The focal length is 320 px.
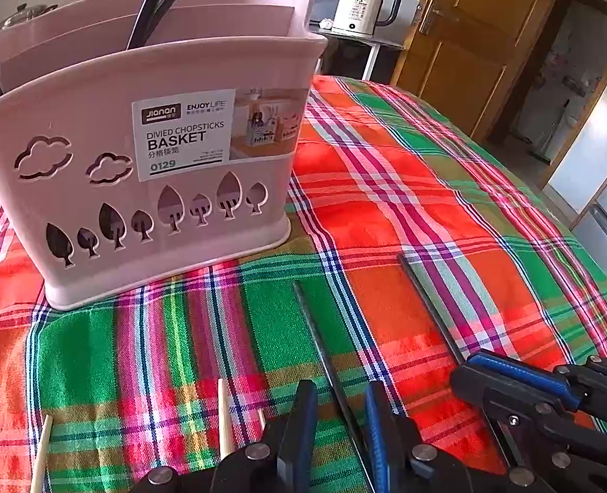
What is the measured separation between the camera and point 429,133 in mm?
354

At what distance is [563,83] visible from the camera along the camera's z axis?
231.8 centimetres

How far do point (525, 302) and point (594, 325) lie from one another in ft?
0.286

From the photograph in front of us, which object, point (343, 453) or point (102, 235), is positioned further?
point (102, 235)

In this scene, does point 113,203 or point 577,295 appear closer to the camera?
point 113,203

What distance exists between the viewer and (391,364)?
13.2cm

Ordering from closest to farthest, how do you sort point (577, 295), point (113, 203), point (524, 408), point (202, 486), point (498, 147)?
point (202, 486) → point (524, 408) → point (113, 203) → point (577, 295) → point (498, 147)

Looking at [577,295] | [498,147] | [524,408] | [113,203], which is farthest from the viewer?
[498,147]

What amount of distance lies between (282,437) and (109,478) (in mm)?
76

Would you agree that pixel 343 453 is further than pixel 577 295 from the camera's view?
No

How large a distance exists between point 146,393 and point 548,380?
169 millimetres

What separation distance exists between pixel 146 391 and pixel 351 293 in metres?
0.106

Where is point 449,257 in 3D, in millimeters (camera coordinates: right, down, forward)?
(91, 5, 187)

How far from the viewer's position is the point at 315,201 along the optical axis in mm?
207

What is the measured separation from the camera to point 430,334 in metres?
0.145

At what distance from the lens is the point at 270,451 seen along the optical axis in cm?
7.1

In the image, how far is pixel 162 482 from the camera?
0.057 metres

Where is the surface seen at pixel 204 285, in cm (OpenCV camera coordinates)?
(-4.7, 1.7, 14.7)

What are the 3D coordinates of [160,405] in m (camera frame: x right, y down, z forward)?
(-0.058, 0.058, 0.105)

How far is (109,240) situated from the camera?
12.7cm

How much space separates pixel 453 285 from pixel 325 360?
0.304 ft

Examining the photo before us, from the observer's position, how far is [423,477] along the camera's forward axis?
0.058 m

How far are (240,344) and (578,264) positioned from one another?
11.51 inches
